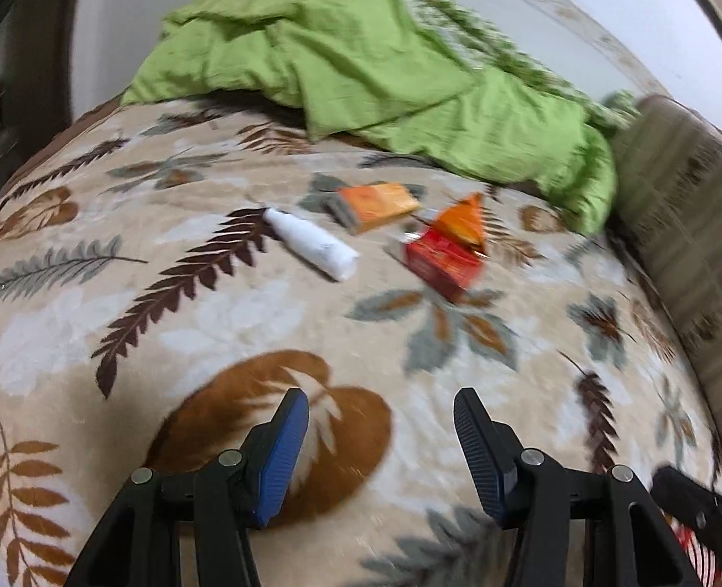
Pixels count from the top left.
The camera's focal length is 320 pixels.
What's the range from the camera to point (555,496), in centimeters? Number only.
5.5

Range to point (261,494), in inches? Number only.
2.6

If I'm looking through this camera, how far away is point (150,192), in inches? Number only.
11.2

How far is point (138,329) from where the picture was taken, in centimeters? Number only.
18.6

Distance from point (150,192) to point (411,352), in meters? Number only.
0.319

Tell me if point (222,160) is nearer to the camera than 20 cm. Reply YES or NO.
NO

